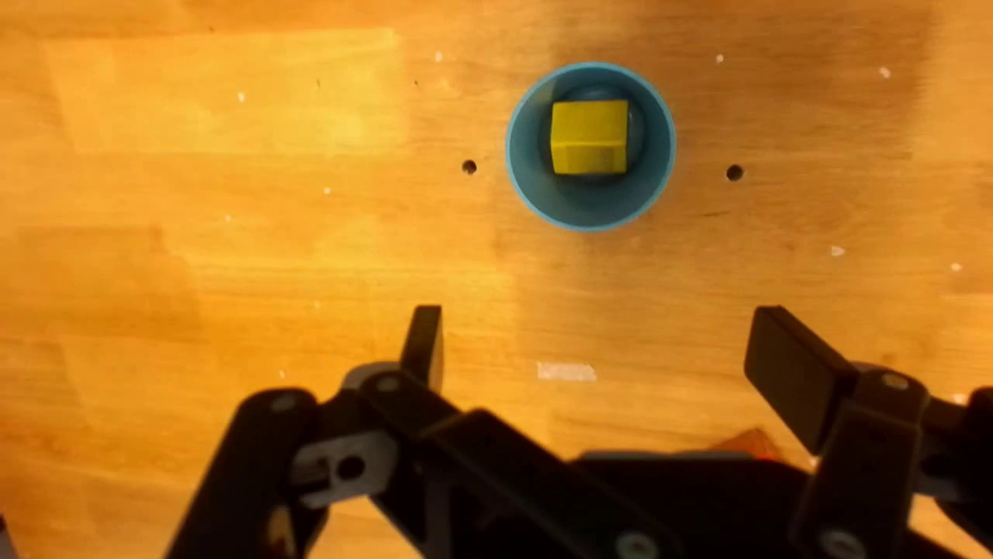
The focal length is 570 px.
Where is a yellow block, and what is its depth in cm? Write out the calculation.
Location: (589, 122)
Opposite edges: (549, 137), (627, 137)
Span in pixels = 627 - 549 = 78 px
True span ≈ 4.3 cm
Depth = focal length × true span / span in pixels = 570 × 4.3 / 78 = 31.4 cm
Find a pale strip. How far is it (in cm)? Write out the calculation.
Location: (566, 372)
Opposite edges: (536, 371), (595, 373)
Span in pixels = √((595 - 536)² + (373 - 371)²) = 59 px
True span ≈ 4.3 cm
Depth = focal length × true span / span in pixels = 570 × 4.3 / 59 = 41.5 cm
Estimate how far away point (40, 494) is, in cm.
60.2
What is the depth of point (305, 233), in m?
0.429
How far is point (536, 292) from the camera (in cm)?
40.1
